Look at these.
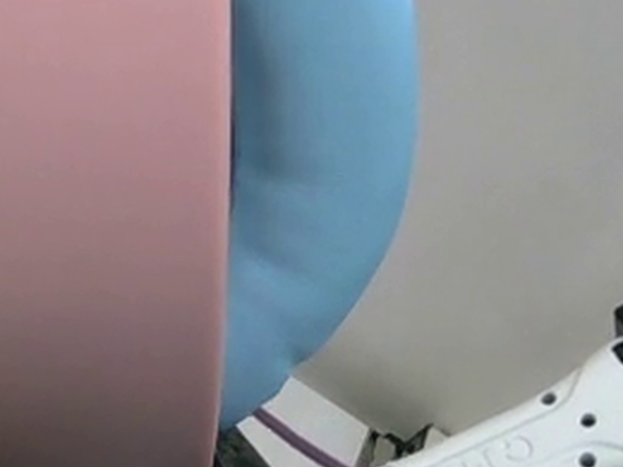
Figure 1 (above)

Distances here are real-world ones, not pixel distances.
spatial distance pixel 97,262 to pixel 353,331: 89.2 cm.
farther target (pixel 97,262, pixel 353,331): Pixel 353,331.
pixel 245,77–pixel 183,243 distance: 2.0 cm.
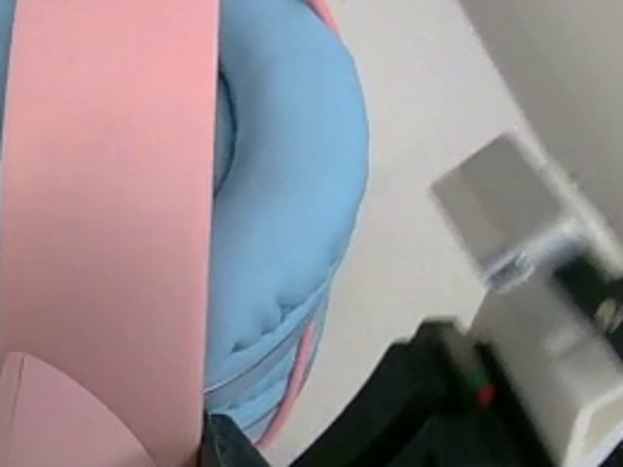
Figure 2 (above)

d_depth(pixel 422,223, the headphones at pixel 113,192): 49.4 cm.
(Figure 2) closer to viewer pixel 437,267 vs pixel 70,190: Pixel 70,190.
